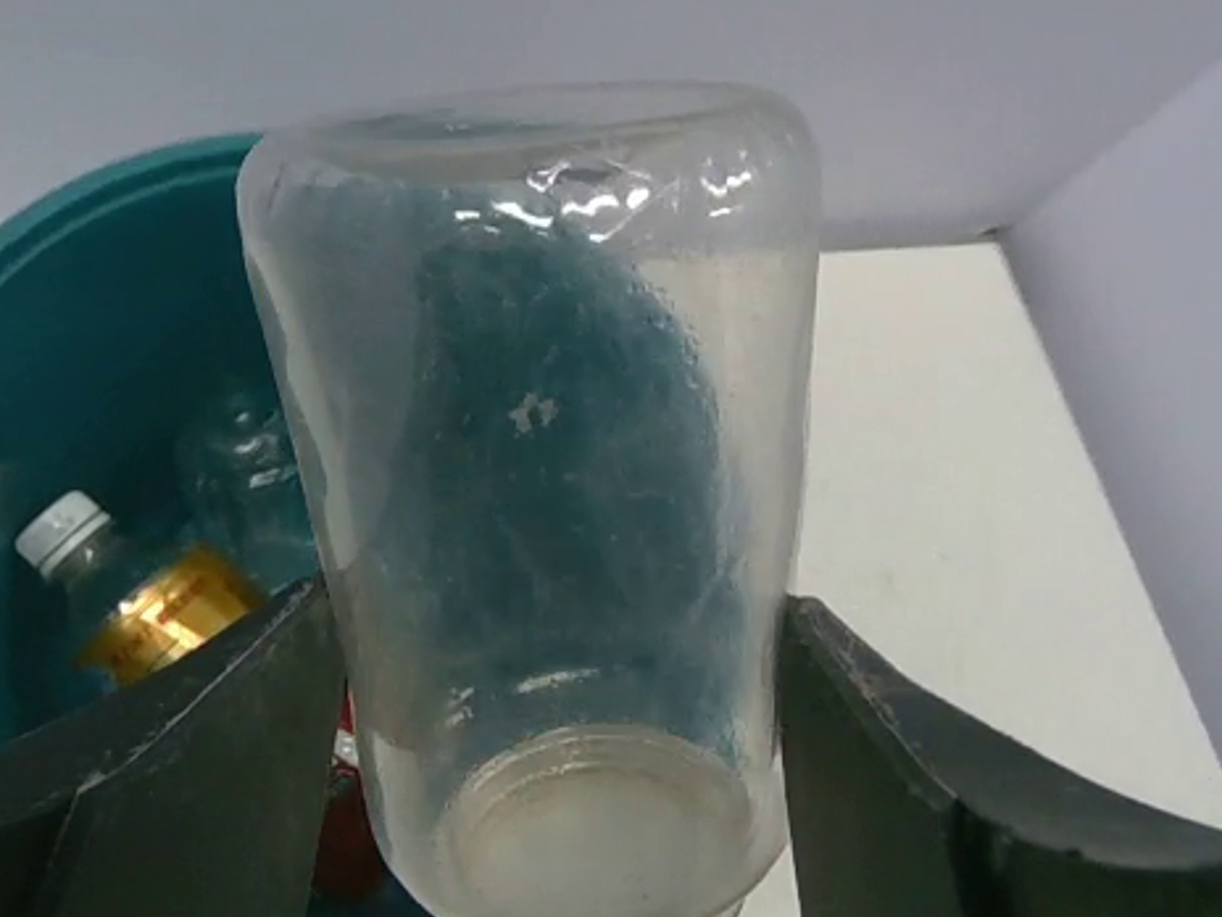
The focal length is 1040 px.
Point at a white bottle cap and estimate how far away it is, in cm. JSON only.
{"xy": [69, 520], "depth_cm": 35.3}
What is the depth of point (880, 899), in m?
0.090
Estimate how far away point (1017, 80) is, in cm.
63.5
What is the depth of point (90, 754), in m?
0.085
